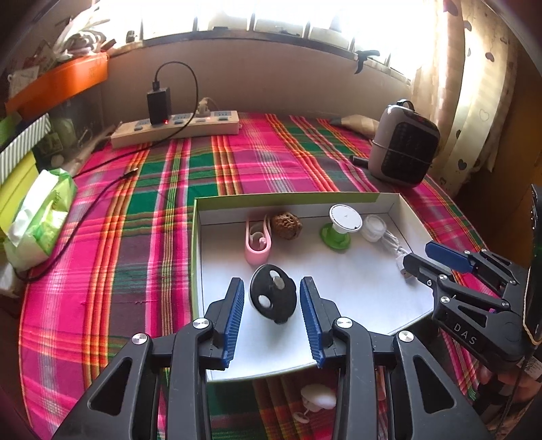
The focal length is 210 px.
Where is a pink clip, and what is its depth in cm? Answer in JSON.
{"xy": [256, 237], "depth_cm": 18.1}
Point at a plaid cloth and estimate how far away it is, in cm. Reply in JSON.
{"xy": [119, 281], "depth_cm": 14.6}
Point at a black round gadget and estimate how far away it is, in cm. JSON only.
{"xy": [273, 297], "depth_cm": 13.9}
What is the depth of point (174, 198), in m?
0.221
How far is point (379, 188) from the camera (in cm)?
29.5
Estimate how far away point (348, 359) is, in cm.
5.7
